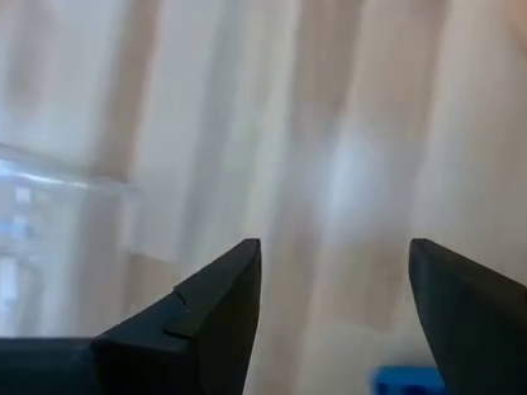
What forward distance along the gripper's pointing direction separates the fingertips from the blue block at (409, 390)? 5.1cm
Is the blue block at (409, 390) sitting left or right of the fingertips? right
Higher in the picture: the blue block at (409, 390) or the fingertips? the fingertips
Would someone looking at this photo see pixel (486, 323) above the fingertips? no
